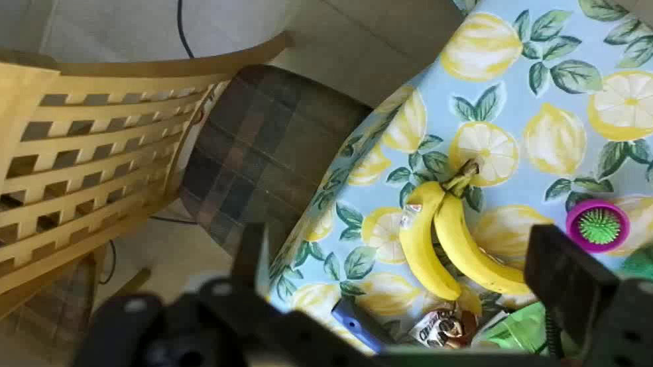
Prompt: distance from camera to the lemon-print tablecloth at pixel (551, 177)? A rough figure will do.
Response: 22 inches

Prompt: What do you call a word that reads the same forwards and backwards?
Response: A word that reads the same in both directions is called a palindrome.

Prompt: Is the gap between the camera and the point at (277, 155) smaller than 90 inches?
Response: Yep

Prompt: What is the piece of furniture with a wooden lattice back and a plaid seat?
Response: A wooden chair

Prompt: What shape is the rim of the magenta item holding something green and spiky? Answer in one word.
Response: Round

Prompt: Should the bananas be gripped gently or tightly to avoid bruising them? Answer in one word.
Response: Gently

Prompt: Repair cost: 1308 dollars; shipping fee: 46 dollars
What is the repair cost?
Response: 1308 dollars

